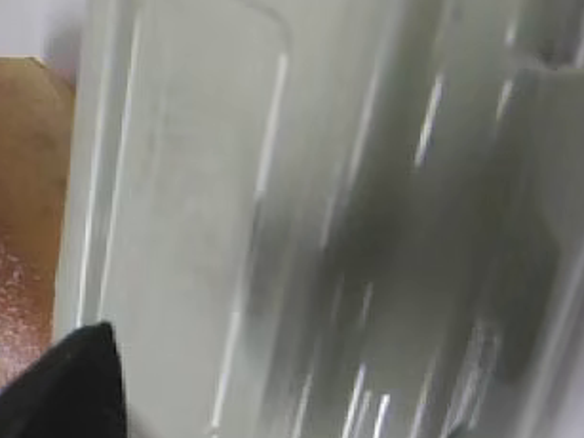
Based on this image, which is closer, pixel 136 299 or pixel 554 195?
pixel 554 195

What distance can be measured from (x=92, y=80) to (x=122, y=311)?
41mm

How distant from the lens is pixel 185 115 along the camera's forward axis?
14.5 cm

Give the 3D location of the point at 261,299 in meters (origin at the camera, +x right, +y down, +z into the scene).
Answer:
(-0.004, 0.012, 0.135)

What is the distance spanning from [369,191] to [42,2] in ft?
0.764

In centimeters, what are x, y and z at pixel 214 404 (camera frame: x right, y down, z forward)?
(-1.2, 2.9, 14.9)

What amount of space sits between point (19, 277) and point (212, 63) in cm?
12.6

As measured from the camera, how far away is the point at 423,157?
0.357 ft

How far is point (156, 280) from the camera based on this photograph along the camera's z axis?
0.159 meters

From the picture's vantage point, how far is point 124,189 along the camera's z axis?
164 mm

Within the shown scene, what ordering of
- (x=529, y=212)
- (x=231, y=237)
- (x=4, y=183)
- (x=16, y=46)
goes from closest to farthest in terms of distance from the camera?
(x=529, y=212), (x=231, y=237), (x=4, y=183), (x=16, y=46)

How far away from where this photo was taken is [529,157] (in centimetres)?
10.5

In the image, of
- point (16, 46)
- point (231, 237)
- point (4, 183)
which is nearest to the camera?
point (231, 237)

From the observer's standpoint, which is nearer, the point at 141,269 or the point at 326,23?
the point at 326,23

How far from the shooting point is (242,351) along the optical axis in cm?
14.1

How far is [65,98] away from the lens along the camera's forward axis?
0.285 meters

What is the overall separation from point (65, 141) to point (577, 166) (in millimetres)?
187

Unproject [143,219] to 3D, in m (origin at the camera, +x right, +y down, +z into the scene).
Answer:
(-0.025, 0.000, 0.160)

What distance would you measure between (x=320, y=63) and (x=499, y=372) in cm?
4.6

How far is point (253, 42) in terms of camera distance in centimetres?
12.9

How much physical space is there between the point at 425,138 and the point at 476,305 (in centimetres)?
2.2

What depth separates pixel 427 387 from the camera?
11.8 centimetres

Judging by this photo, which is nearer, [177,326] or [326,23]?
[326,23]
